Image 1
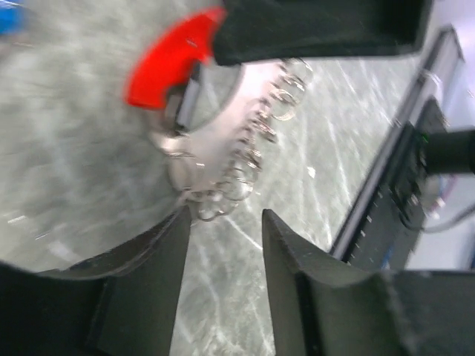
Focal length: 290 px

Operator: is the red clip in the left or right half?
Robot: Left
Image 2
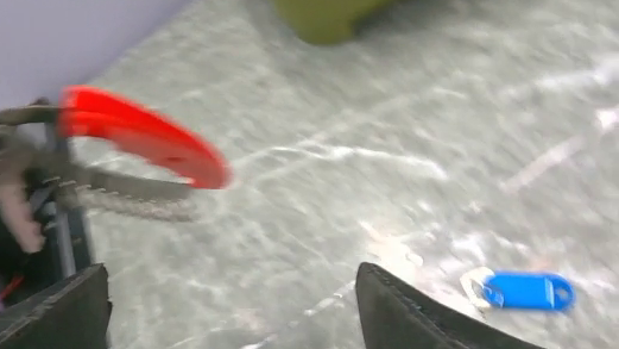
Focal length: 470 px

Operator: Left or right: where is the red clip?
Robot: Left
